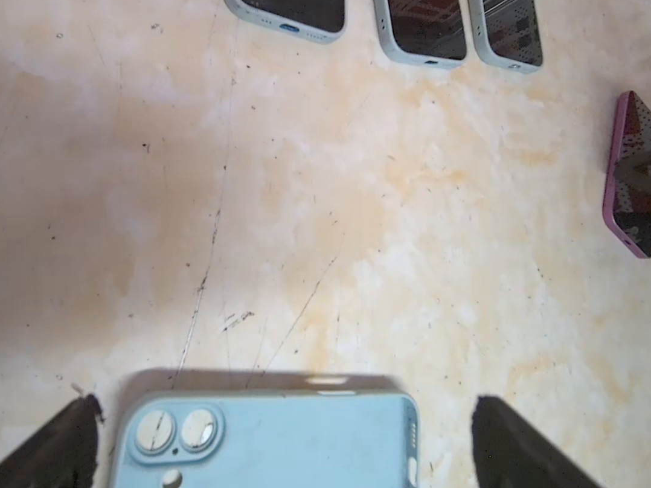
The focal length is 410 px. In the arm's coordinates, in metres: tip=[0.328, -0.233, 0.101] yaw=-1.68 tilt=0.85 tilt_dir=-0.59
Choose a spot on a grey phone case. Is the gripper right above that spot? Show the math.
Grey phone case: pixel (250, 14)
Where the gripper would land: (181, 372)
Gap right in the image ~ 0.023 m
Gap up in the image ~ 0.163 m
Image right, in the arm's axes = (cos(yaw), sin(yaw)) = (cos(-1.68), sin(-1.68)) = (-0.109, -0.994)
Image up, in the arm's axes = (-sin(yaw), cos(yaw)) = (0.994, -0.109)
Move = gap right * image right + gap up * image up = 0.023 * (-0.109, -0.994) + 0.163 * (0.994, -0.109) = (0.160, -0.041) m
Goal = tip + move = (0.328, -0.233) + (0.160, -0.041) = (0.488, -0.274) m
Length of the move = sqrt(0.160**2 + (-0.041)**2) = 0.165 m
Lined up (within 0.02 m)? 0.165 >= 0.02, so no
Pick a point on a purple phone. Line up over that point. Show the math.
Purple phone: pixel (629, 207)
Where the gripper would land: (181, 372)
Gap right in the image ~ 0.389 m
Gap up in the image ~ 0.103 m
Image right, in the arm's axes = (cos(yaw), sin(yaw)) = (cos(-1.68), sin(-1.68)) = (-0.109, -0.994)
Image up, in the arm's axes = (-sin(yaw), cos(yaw)) = (0.994, -0.109)
Move = gap right * image right + gap up * image up = 0.389 * (-0.109, -0.994) + 0.103 * (0.994, -0.109) = (0.060, -0.398) m
Goal = tip + move = (0.328, -0.233) + (0.060, -0.398) = (0.388, -0.631) m
Length of the move = sqrt(0.060**2 + (-0.398)**2) = 0.402 m
Lined up before moving (within 0.02 m)? 0.402 >= 0.02, so no
